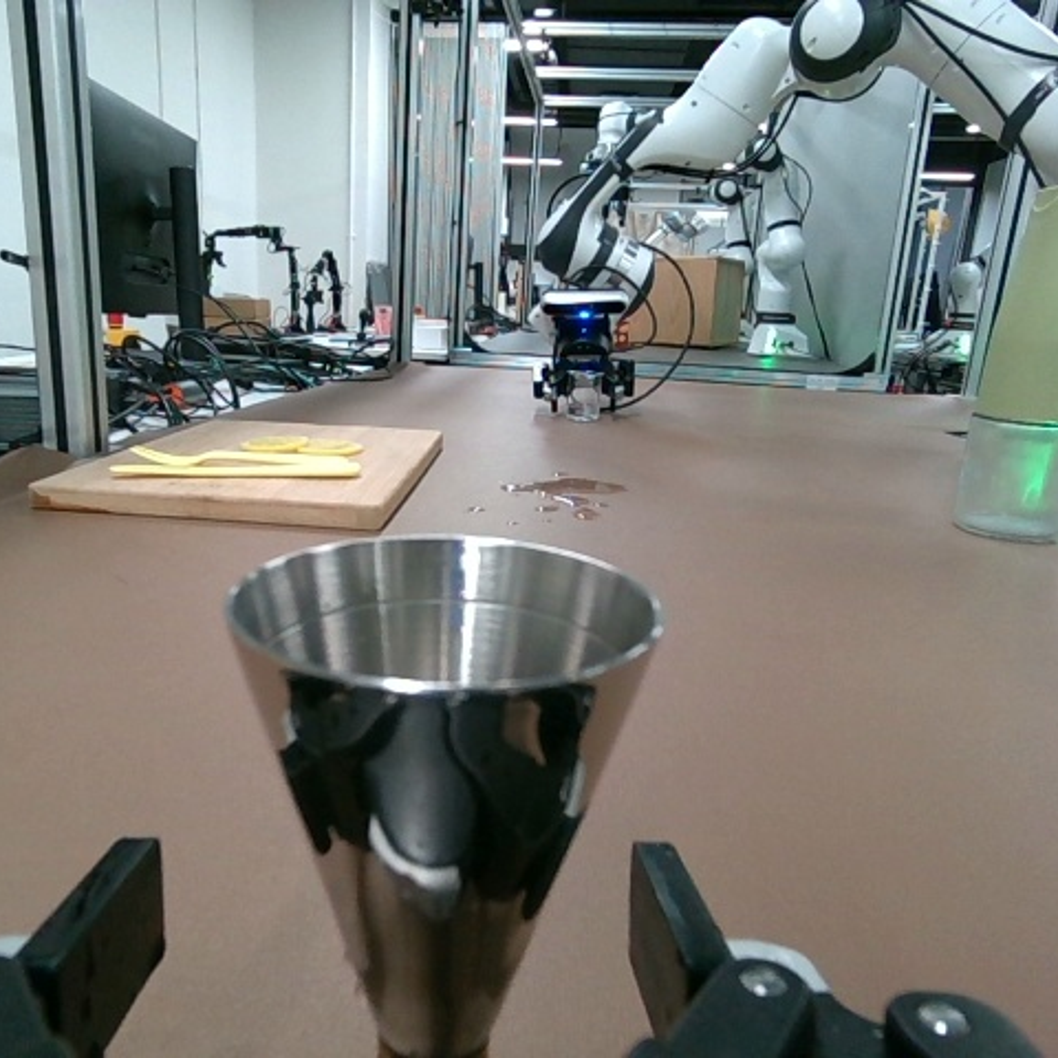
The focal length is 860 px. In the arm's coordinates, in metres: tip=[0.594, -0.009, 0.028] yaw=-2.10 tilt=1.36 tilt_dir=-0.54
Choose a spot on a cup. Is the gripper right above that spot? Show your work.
Cup: pixel (441, 706)
Where the gripper would land: (399, 1030)
Error right in the picture ≈ 0.007 m
Error up in the picture ≈ -0.072 m (as if seen from straight overhead; perspective puts the point's pixel above the landing spot)
Picture right, in the arm's axes = (cos(yaw), sin(yaw)) = (cos(-2.10), sin(-2.10)) = (-0.505, -0.863)
Picture up, in the arm's axes = (-sin(yaw), cos(yaw)) = (0.863, -0.505)
Move = error right × picture right + error up × picture up = 0.007 × (-0.505, -0.863) + (-0.072) × (0.863, -0.505) = (-0.066, 0.030) m
Goal = tip + move = (0.594, -0.009) + (-0.066, 0.030) = (0.528, 0.021) m
Distance to move = √((-0.066)² + 0.030²) = 0.072 m
Lined up (within 0.02 m)? 0.072 ≥ 0.02, so no
